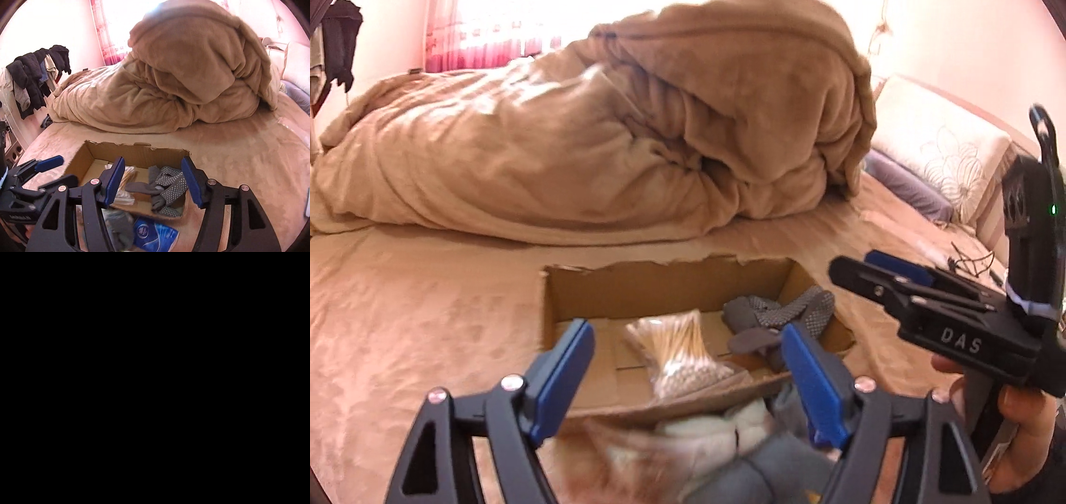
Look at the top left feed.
The real-world distance between the open cardboard box at pixel x=136, y=153 and pixel x=155, y=28 is approximately 26.2 cm.
Pixel x=81, y=51 appears at a camera distance of 186.4 cm.
From where the picture was taken, pixel x=155, y=28 is about 17.8 cm away.
Of the two, pixel x=88, y=107 and the open cardboard box at pixel x=136, y=153, the one nearest the camera is the open cardboard box at pixel x=136, y=153.
The actual distance between pixel x=81, y=51 and pixel x=204, y=68 is close to 278.2 cm.
Pixel x=145, y=106 appears at a camera distance of 35.9 cm.
The z-distance from the camera to pixel x=77, y=57 is 180.2 cm.
From pixel x=167, y=152 to pixel x=88, y=107 it is 36.1 cm.
